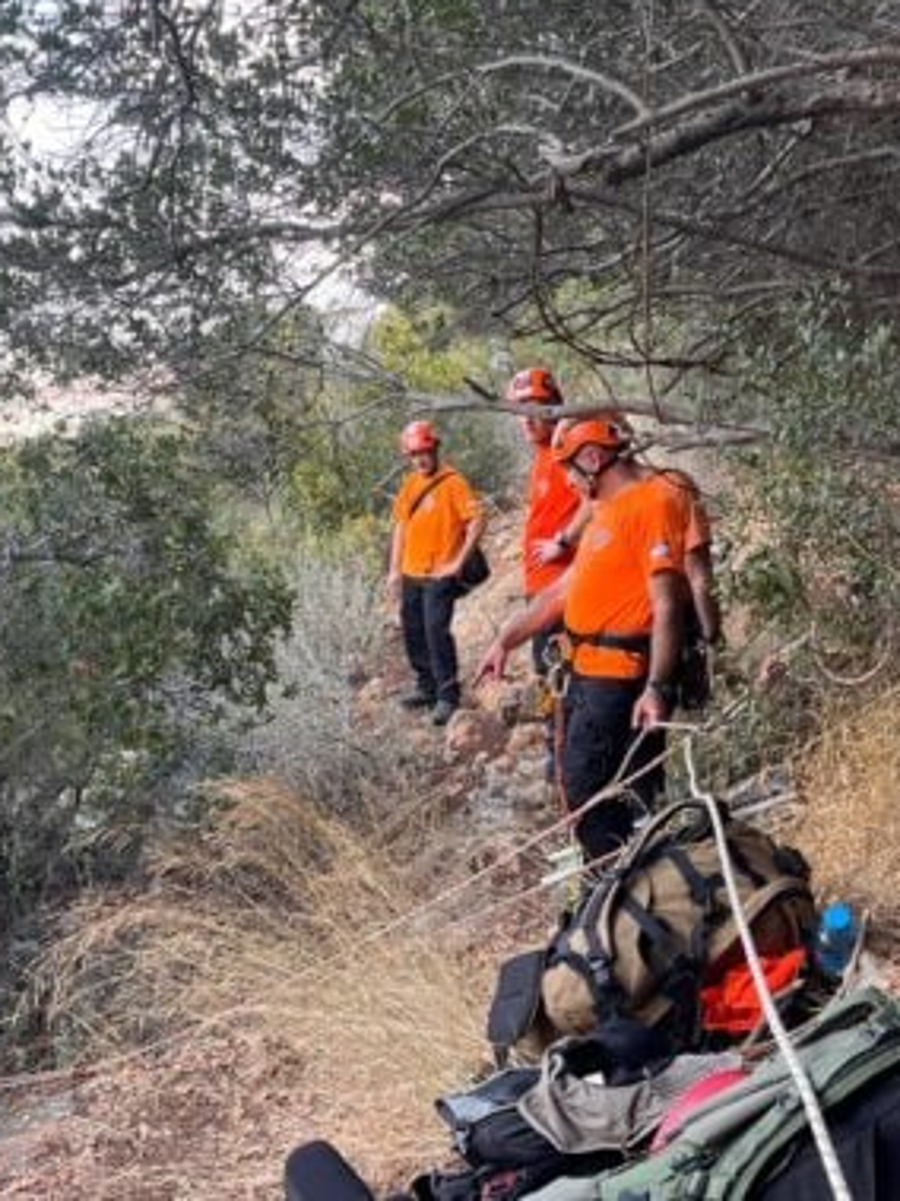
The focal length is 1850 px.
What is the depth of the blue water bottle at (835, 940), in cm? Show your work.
Edges: (845, 900), (830, 981)
True size ≈ 18.7 cm
Apparent size = √((845 − 830)² + (981 − 900)²) = 82 px
Depth = focal length × true size / apparent size = 1850 × 18.7 / 82 = 421.9 cm
